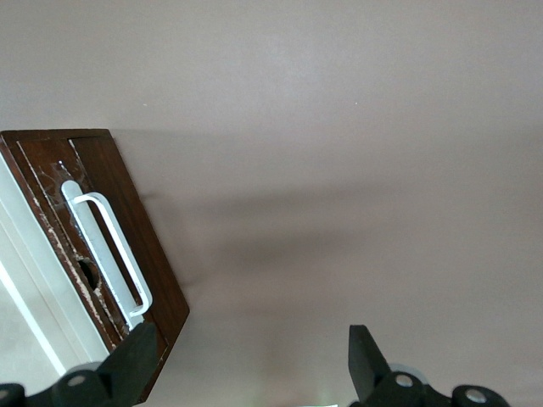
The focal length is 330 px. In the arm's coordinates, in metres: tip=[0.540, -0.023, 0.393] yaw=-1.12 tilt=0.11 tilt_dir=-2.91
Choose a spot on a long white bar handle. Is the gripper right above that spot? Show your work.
Long white bar handle: at (72, 191)
Spot straight below the gripper: (270, 173)
Error right in the picture ~ -0.234 m
Error up in the picture ~ 0.009 m (measured in the arm's xy plane; from this camera angle, the point appears below the landing spot)
Picture right, in the arm's axes = (cos(yaw), sin(yaw)) = (cos(-1.12), sin(-1.12)) = (0.436, -0.900)
Picture up, in the arm's axes = (-sin(yaw), cos(yaw)) = (0.900, 0.436)
Move = error right * picture right + error up * picture up = -0.234 * (0.436, -0.900) + 0.009 * (0.900, 0.436) = (-0.094, 0.215) m
Goal = tip + move = (0.540, -0.023) + (-0.094, 0.215) = (0.446, 0.192) m
Distance to move = sqrt((-0.094)**2 + 0.215**2) = 0.235 m
Lined up (within 0.02 m)? 0.235 >= 0.02, so no
